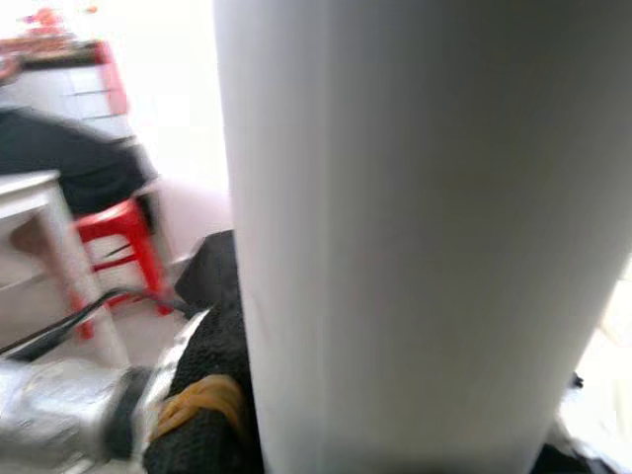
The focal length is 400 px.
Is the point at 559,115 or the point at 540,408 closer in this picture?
the point at 559,115

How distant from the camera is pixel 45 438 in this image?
0.719ft

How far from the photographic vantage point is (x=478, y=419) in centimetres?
6.1

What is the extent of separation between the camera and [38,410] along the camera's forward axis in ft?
0.73

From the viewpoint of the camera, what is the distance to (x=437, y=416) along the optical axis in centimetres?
6.0

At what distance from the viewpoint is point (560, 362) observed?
61 millimetres

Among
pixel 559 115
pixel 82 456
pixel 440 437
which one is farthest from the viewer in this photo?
pixel 82 456

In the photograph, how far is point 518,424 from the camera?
64 mm

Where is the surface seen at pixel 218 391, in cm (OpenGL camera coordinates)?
(-1.7, -2.7, -6.8)

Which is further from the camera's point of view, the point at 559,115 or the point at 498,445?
the point at 498,445

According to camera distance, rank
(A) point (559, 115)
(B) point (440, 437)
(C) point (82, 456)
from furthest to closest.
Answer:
1. (C) point (82, 456)
2. (B) point (440, 437)
3. (A) point (559, 115)

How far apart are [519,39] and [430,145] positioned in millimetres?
13

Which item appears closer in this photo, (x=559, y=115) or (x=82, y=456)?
(x=559, y=115)

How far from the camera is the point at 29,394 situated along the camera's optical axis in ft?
0.75

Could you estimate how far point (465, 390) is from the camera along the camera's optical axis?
0.06m

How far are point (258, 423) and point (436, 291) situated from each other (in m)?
0.04

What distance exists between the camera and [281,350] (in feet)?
0.20

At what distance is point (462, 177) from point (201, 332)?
0.06 m

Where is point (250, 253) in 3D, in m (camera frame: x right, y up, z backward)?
(-0.010, -0.003, -0.061)

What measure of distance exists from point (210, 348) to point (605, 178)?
2.55 inches

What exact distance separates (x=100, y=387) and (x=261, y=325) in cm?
21.9

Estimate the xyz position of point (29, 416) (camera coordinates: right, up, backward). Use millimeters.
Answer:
(-159, -103, -222)

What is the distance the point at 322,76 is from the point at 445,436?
0.06 m
